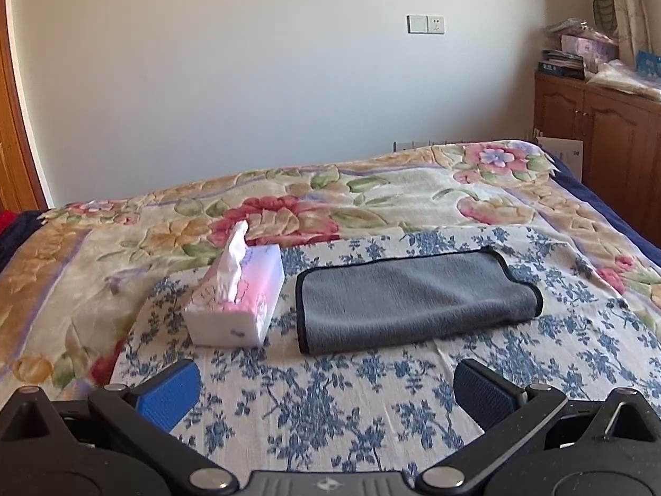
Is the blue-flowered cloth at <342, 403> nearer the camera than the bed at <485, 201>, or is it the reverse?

the blue-flowered cloth

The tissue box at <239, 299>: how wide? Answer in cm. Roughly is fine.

~10 centimeters

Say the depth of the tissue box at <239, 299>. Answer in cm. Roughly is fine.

~43 centimeters

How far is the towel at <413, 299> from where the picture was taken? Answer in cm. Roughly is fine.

~48 centimeters

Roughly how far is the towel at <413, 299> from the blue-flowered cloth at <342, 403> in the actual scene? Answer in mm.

~172 millimeters

